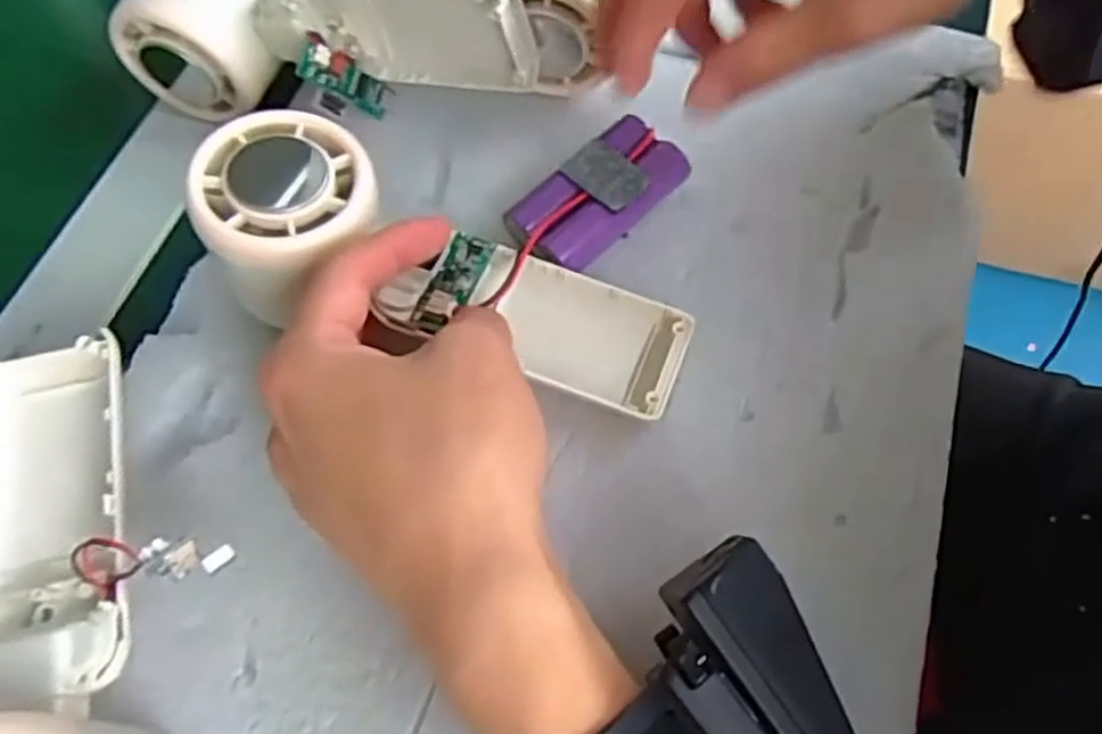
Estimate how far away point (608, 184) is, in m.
0.303
